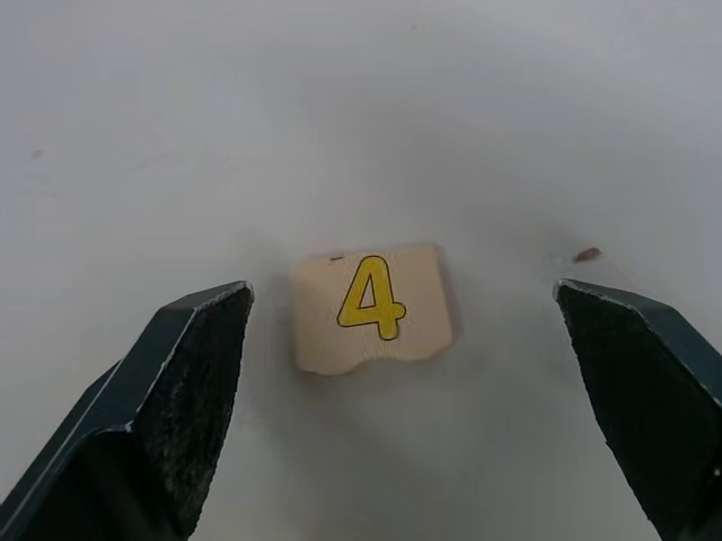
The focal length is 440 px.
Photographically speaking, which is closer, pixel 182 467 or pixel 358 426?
pixel 182 467

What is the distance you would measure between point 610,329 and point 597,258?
40 millimetres

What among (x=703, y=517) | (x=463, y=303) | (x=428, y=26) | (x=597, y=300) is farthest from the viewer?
(x=428, y=26)

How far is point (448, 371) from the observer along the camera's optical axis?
3.94 inches

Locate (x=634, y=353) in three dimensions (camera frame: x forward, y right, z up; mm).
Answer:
(71, 45, -14)

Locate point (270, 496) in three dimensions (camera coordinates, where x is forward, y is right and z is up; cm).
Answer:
(8.7, -1.8, -4.5)

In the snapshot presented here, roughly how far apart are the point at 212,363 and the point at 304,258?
0.043 meters

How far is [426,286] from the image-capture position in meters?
0.108

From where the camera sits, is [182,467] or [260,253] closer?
[182,467]

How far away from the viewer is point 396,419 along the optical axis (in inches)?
3.79

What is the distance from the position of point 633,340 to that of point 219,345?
0.070 meters

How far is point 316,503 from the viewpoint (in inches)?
3.45

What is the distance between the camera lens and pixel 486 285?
109 mm

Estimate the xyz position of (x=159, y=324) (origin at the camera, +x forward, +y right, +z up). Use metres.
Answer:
(0.068, -0.031, -0.009)

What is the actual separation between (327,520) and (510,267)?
7.1 centimetres

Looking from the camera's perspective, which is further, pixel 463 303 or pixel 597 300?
pixel 463 303

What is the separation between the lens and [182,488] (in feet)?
0.207

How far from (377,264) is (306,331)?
24 mm

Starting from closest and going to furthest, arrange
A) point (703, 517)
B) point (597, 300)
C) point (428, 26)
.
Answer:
point (703, 517) → point (597, 300) → point (428, 26)

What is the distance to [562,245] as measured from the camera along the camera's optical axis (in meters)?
0.114

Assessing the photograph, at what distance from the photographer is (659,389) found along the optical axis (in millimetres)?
66

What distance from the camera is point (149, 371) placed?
0.198 ft

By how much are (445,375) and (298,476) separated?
3.8cm
